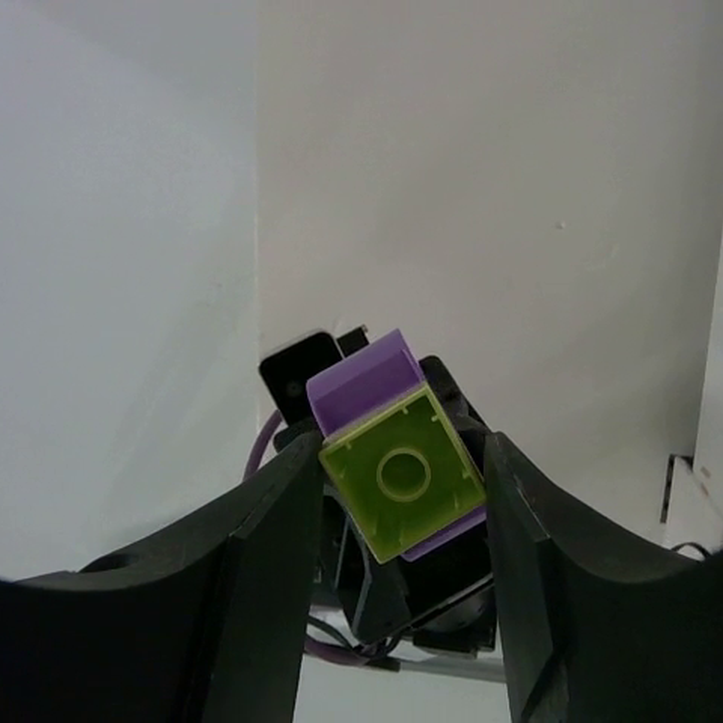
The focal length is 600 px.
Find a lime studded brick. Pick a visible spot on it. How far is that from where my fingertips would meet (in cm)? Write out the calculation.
Where the fingertips would meet: pixel (406, 442), depth ≈ 14.9 cm
Lime studded brick: pixel (402, 470), depth ≈ 14.2 cm
Forward = object depth − fingertip depth = 14.2 − 14.9 = -0.7 cm
Right of the fingertips ≈ -0.1 cm
Down from the fingertips ≈ 0.6 cm
Distance = √(forward² + right² + down²) = √((-0.7)² + (-0.1)² + 0.6²) = 0.9 cm
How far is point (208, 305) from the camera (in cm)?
81.2
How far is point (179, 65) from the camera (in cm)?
74.8
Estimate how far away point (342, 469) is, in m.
0.114
